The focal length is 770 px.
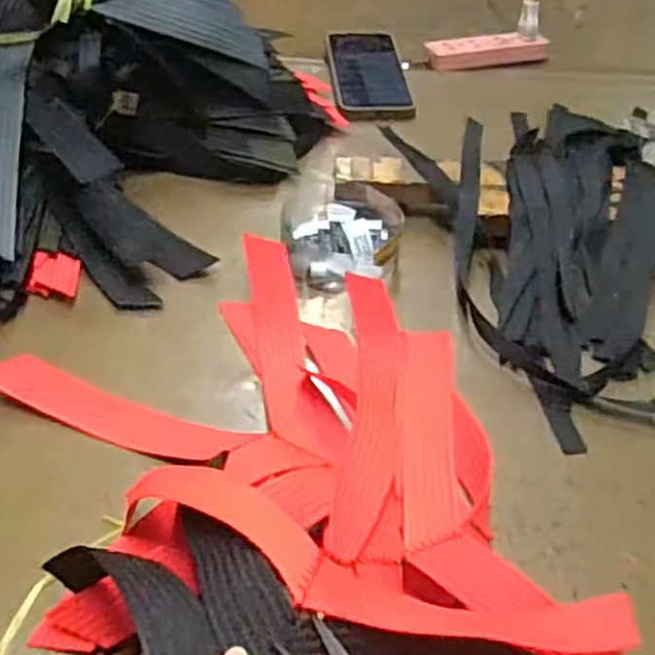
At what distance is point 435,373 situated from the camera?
0.531 meters

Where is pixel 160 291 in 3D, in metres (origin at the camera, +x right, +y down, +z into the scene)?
(-0.131, -0.028, 0.597)

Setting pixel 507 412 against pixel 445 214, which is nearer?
pixel 507 412

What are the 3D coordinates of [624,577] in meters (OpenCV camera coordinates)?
(0.175, 0.147, 0.461)

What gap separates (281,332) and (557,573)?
0.242 m

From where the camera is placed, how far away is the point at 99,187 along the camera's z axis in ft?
2.066

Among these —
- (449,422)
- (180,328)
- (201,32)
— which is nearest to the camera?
(449,422)

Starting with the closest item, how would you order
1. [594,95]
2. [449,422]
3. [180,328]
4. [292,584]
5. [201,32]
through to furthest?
1. [292,584]
2. [449,422]
3. [180,328]
4. [201,32]
5. [594,95]

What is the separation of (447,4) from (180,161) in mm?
543

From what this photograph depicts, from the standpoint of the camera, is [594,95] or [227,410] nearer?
[227,410]

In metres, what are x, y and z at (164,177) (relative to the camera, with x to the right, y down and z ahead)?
(-0.150, -0.138, 0.698)

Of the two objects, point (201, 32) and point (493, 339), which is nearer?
point (493, 339)

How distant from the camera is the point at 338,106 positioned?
79.3 cm

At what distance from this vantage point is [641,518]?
1.608ft

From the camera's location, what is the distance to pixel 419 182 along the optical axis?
2.147 feet

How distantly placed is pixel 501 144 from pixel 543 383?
0.294 metres

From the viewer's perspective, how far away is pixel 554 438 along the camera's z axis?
529mm

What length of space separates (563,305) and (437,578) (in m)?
0.269

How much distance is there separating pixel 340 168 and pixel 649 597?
0.402 metres

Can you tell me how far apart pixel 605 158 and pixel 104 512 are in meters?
0.493

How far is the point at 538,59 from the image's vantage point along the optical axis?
36.02 inches

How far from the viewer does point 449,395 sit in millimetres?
516

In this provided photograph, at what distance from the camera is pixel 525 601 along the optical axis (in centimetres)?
40.8
